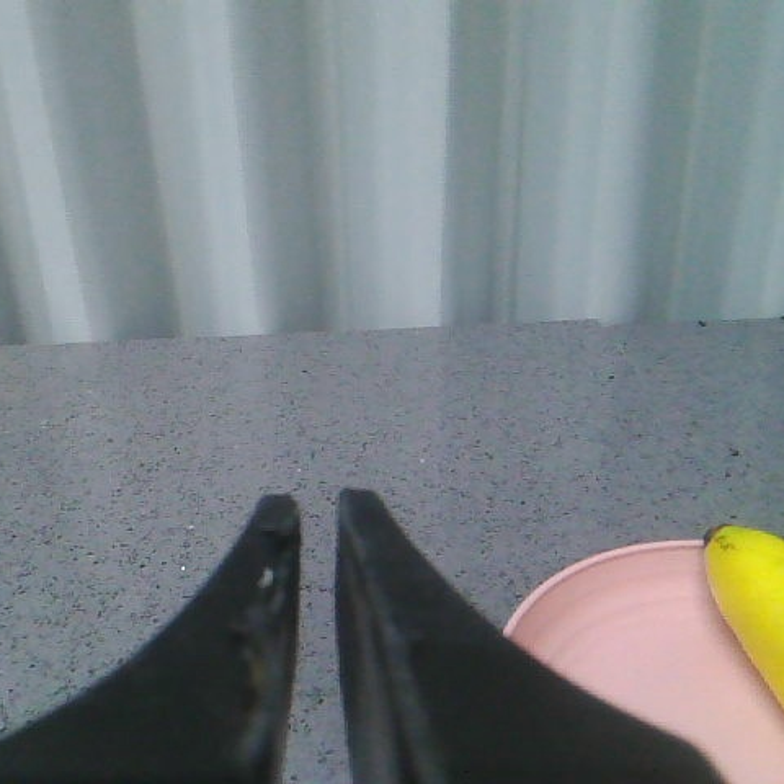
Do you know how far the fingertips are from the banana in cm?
Approximately 25.4 cm.
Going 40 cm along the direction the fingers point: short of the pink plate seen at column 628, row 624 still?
No.
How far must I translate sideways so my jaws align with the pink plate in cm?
13.5 cm to the right.
